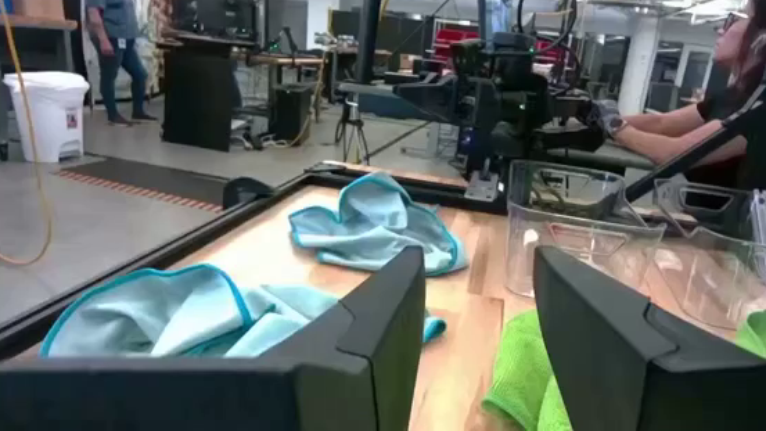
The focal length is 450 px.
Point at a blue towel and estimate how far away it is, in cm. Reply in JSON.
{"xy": [378, 223], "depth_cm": 57.9}
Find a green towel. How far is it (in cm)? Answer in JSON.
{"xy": [524, 398], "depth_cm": 30.9}
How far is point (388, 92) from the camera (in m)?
1.129
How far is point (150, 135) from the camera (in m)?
4.398
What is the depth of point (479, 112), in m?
0.599
